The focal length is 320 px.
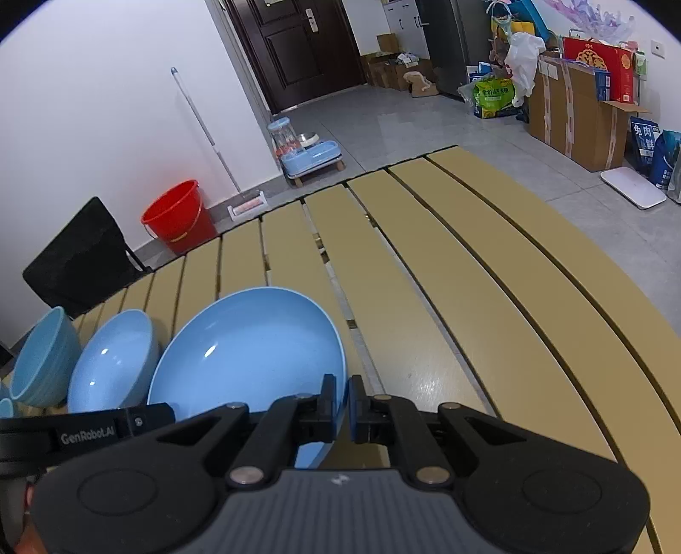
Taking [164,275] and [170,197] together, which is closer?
[164,275]

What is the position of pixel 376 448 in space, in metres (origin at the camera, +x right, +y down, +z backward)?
(0.020, 0.083, -0.173)

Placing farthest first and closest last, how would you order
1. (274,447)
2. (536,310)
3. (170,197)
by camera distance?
(170,197) > (536,310) > (274,447)

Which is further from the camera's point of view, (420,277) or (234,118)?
(234,118)

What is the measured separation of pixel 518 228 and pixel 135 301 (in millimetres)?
468

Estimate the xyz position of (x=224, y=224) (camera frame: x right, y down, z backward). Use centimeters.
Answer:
(-60.1, -41.8, -149.1)

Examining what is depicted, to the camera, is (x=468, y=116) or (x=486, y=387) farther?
(x=468, y=116)

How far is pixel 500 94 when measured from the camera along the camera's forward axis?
57.80 inches

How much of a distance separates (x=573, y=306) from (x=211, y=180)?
1.60m

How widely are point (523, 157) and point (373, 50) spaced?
2.76 m

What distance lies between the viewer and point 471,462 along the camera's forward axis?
2.44 inches

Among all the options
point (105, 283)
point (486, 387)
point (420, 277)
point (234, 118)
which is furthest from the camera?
point (234, 118)

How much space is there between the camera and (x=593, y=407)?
141 mm

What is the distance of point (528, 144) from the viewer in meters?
1.28

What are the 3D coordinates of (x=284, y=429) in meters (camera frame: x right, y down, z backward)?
(-0.015, 0.031, -0.076)

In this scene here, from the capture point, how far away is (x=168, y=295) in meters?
0.34

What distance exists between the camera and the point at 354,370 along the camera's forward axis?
214 mm

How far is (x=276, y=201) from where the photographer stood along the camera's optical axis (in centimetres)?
147.7

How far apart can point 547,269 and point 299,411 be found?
22.3 cm

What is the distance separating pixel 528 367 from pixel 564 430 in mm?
49

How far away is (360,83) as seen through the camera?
3020mm

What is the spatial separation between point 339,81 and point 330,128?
151.9 centimetres

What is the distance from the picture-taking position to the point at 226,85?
108.1cm
